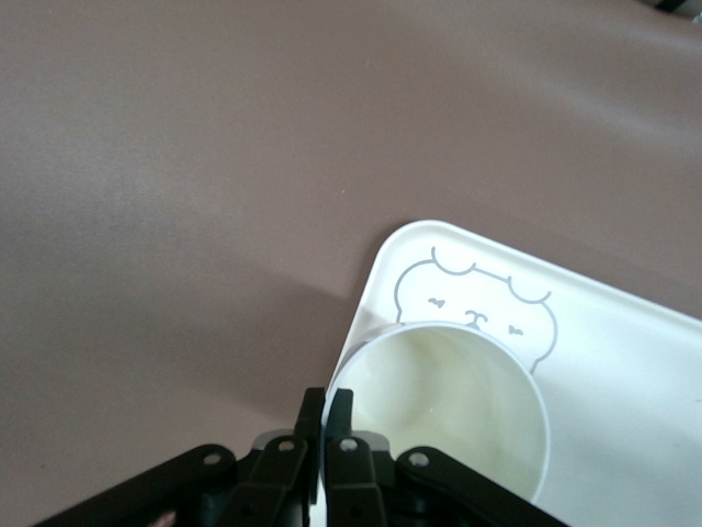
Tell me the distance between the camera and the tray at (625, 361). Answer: 25.6 centimeters
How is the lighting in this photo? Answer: The lighting is soft and rather dim, with gentle shadows on the brown surface.
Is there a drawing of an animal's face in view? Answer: Yes, there is.
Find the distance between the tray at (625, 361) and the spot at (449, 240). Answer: 13.1 centimeters
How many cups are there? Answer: One cup.
